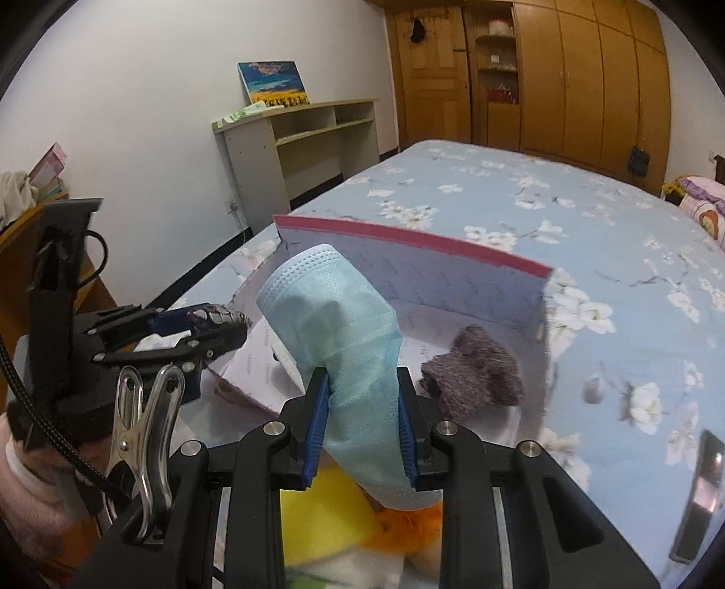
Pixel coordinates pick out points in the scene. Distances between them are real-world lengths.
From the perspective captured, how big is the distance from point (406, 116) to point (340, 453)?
3.57 metres

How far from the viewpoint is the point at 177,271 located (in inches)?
47.98

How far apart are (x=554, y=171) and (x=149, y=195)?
1.72 m

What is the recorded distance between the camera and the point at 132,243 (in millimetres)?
944

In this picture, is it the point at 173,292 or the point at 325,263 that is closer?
the point at 325,263

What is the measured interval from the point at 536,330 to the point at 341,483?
0.19 metres

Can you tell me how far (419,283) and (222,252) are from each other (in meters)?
1.48

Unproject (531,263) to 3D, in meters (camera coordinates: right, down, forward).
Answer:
(0.127, -0.031, 0.183)

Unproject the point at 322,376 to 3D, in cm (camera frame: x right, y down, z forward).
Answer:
(-1.7, 2.9, 10.8)

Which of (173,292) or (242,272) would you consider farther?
(173,292)

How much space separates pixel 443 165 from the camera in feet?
2.46

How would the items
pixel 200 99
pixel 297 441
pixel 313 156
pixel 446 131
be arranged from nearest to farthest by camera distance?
1. pixel 297 441
2. pixel 200 99
3. pixel 313 156
4. pixel 446 131

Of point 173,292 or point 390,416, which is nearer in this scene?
point 390,416

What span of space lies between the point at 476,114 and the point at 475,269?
10.148 ft

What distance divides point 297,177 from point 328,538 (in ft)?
6.46

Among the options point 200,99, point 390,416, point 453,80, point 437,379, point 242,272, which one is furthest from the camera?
point 453,80

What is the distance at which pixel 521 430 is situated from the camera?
167 mm

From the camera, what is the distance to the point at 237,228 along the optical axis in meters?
1.48

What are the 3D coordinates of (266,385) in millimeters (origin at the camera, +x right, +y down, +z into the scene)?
(-91, 76, 243)

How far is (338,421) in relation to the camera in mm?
111

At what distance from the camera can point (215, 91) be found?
0.99 meters

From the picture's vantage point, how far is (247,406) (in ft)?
0.76

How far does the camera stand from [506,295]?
8.68 inches
